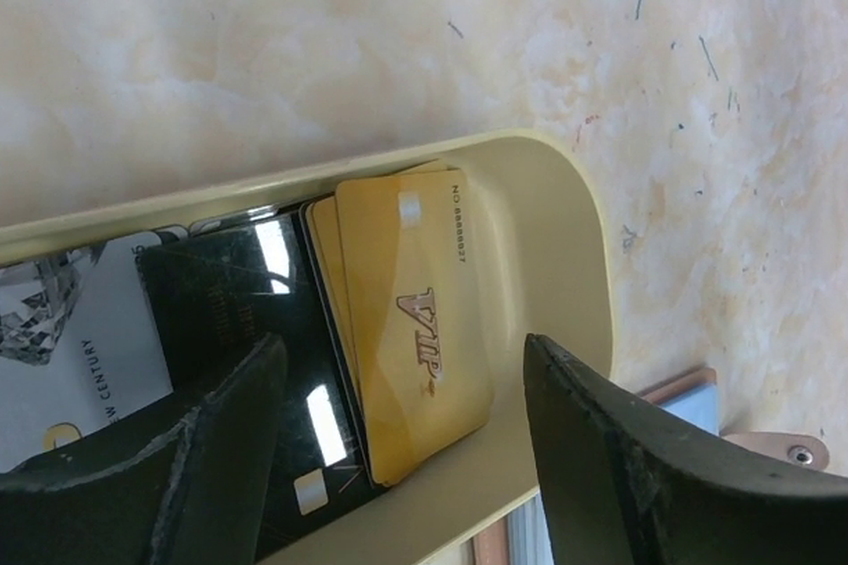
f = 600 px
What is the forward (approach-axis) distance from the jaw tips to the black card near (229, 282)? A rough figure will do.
1 cm

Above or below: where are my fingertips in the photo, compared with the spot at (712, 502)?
above

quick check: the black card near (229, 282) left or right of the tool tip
left

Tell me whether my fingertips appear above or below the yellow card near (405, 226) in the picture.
below

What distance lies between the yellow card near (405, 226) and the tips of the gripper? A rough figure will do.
4 cm

